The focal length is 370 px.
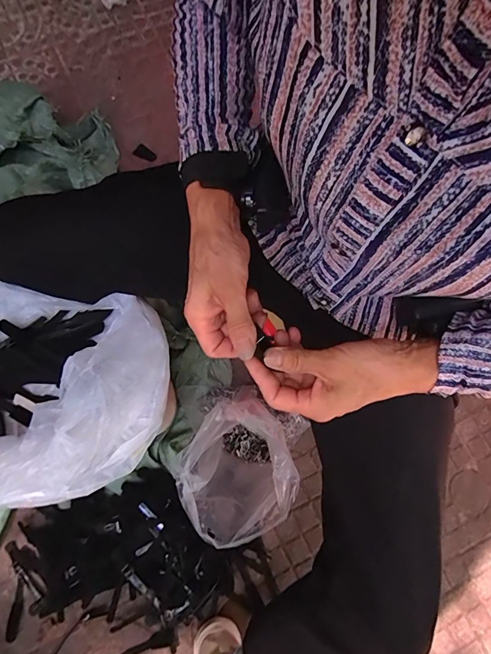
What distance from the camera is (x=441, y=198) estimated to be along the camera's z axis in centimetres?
18.7

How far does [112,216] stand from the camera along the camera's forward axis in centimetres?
50.7

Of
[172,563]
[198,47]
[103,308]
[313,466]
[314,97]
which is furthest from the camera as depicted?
[313,466]

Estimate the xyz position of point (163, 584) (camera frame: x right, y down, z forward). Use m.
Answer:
(-0.143, 0.453, 0.660)

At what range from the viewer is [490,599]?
691 millimetres

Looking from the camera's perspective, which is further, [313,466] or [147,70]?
[147,70]

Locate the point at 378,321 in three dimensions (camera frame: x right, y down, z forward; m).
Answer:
(0.130, -0.005, 0.361)

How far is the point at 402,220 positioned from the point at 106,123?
2.984ft

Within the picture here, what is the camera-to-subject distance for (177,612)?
0.67m

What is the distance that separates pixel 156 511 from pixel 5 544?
297mm

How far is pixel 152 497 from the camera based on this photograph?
69.2 centimetres

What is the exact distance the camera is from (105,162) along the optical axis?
33.71 inches

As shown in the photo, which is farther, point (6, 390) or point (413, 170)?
point (6, 390)

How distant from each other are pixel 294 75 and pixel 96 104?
0.94m

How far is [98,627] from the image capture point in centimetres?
68.5

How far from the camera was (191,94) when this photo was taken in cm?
30.9

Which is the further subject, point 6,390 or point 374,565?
point 6,390

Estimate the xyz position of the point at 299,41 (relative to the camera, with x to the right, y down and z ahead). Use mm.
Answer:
(26, -136, 177)

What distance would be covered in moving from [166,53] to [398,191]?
3.466ft

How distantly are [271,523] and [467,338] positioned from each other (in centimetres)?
35.9

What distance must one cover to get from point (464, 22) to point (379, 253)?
111mm

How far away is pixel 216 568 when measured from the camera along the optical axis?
26.64 inches

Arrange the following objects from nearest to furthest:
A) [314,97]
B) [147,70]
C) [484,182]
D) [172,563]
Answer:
[484,182] < [314,97] < [172,563] < [147,70]
